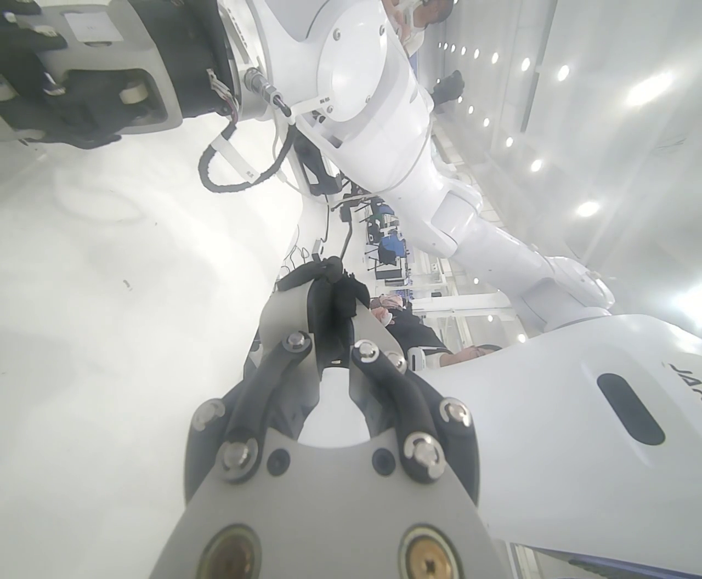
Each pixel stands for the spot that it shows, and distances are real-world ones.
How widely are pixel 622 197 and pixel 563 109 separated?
1629 mm

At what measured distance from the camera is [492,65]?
4750 millimetres

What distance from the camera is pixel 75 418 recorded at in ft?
0.666

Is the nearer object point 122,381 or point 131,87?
point 131,87

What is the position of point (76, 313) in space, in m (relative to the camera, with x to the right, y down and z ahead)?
(-0.222, 0.022, 0.208)

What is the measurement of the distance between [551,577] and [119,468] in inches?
200.17

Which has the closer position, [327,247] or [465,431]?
[465,431]

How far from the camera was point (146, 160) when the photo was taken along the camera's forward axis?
278mm

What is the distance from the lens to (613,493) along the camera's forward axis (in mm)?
239

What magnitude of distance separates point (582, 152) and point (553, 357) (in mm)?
5124

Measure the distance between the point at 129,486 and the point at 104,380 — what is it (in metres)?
0.107

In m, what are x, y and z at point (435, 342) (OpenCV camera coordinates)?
(0.520, 0.296, 1.300)

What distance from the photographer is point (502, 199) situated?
486.1 cm

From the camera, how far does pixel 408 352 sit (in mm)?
1147

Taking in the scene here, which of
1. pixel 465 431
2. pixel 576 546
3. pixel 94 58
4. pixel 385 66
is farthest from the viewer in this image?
pixel 576 546

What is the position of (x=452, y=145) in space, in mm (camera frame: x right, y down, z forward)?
(2766, -3410, 5872)

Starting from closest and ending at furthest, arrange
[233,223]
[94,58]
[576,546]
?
[94,58] → [576,546] → [233,223]

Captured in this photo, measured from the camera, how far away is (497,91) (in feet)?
15.652

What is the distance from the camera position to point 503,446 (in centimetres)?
29.8

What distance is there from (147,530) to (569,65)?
6.010 meters

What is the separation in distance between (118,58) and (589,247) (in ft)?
17.784

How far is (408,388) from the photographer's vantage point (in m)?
0.075

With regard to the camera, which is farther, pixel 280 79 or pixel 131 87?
pixel 280 79
